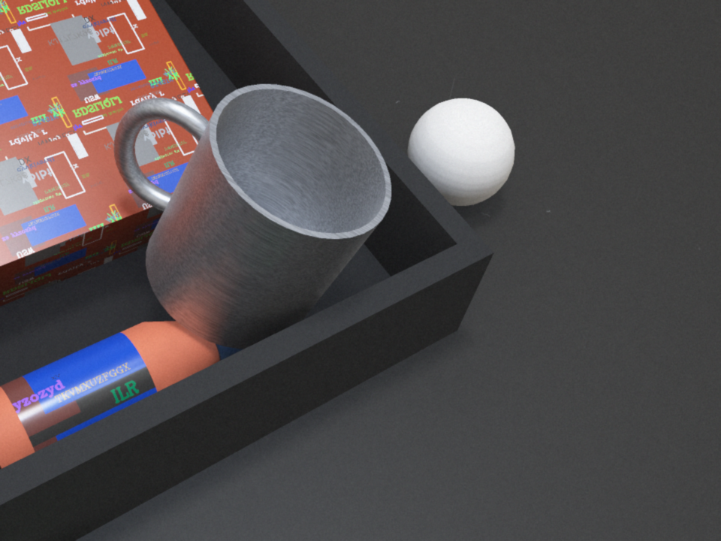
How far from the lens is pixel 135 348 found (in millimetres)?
427

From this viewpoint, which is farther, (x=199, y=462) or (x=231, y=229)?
(x=199, y=462)

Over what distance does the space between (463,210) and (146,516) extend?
275 millimetres

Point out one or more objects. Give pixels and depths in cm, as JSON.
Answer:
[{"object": "ball", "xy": [463, 150], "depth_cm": 53.2}, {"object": "bottle", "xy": [98, 384], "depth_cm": 41.4}]

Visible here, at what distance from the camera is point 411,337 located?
0.487 m

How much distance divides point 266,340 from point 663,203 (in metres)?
0.333

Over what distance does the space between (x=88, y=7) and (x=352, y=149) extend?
0.579 ft

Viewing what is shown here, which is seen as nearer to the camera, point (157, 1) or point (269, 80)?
point (269, 80)

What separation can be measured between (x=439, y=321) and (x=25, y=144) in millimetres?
234

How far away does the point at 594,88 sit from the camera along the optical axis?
26.70 inches

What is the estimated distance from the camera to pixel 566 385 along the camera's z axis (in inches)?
20.31

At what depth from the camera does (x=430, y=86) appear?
0.648 m

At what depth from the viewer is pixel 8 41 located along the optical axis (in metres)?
0.471

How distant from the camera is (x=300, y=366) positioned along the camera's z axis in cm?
42.4

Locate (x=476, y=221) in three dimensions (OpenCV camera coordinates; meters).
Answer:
(0.074, -0.032, 0.579)

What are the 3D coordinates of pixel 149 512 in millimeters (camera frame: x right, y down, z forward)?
(-101, 116, 433)

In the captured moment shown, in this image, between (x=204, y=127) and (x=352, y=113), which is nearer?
(x=204, y=127)

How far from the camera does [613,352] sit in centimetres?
53.5
